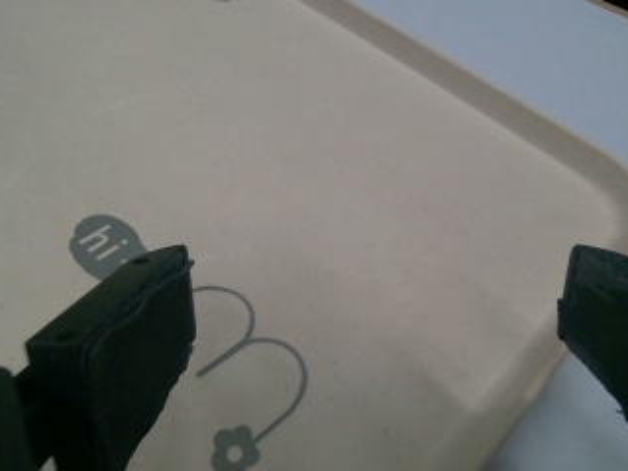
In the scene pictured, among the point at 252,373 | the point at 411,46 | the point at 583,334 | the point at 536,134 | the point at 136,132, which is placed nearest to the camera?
the point at 583,334

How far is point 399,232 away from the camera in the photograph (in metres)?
0.150

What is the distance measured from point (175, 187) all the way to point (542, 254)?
0.440 feet

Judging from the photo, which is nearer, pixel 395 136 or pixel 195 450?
pixel 195 450

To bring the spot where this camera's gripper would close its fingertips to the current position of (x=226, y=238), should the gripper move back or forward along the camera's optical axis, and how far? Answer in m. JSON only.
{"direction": "forward", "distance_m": 0.029}

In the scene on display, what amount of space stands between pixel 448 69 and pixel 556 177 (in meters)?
0.079

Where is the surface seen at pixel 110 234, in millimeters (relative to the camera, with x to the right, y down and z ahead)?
(-63, 0, 137)

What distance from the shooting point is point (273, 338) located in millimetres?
120

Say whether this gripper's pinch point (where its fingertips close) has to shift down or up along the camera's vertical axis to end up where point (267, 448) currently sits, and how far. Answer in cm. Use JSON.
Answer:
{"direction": "down", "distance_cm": 4.4}

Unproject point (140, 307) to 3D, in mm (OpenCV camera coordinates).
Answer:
(-28, 11, 70)

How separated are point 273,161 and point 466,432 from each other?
113 mm

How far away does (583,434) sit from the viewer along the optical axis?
0.111 metres

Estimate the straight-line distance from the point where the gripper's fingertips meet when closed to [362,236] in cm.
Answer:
3.6

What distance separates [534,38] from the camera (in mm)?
285

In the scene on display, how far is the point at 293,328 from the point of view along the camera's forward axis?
0.122 metres

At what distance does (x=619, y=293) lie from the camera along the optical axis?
7.3 centimetres

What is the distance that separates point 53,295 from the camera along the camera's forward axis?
122mm

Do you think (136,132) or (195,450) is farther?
(136,132)

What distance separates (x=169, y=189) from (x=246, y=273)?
45mm

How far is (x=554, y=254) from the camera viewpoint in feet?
0.497

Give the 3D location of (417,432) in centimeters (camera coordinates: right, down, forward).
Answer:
(2.6, 5.0, 10.6)

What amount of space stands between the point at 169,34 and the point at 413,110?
130mm

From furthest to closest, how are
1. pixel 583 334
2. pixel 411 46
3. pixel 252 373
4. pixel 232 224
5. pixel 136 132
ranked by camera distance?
1. pixel 411 46
2. pixel 136 132
3. pixel 232 224
4. pixel 252 373
5. pixel 583 334

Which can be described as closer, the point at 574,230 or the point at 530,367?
the point at 530,367

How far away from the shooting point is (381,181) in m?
0.167

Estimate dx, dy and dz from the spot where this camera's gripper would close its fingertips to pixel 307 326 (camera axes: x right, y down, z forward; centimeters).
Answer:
(-1.8, 2.0, 1.1)
